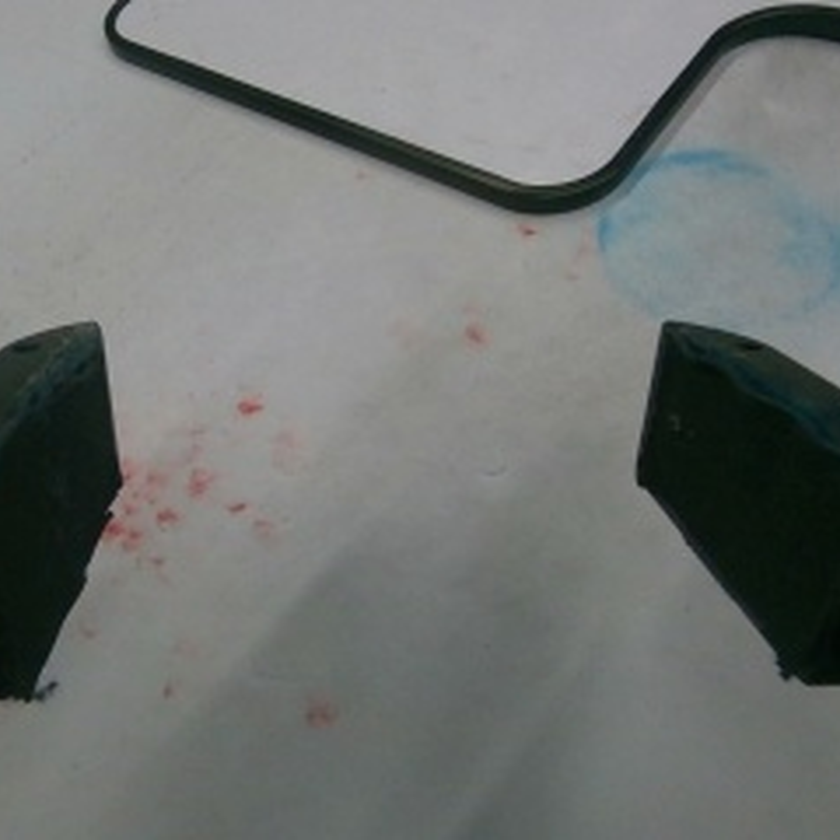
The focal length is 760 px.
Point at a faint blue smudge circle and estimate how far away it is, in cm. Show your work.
Pixel: (722, 253)
Edge pixels: (630, 183), (803, 313)
Apparent span = √((803 − 630)² + (313 − 183)²) = 216 px
True span ≈ 4.4 cm
Depth = focal length × true span / apparent span = 760 × 4.4 / 216 = 15.5 cm
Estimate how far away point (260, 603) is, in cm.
12.7
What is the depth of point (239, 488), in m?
0.139
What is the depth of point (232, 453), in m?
0.143
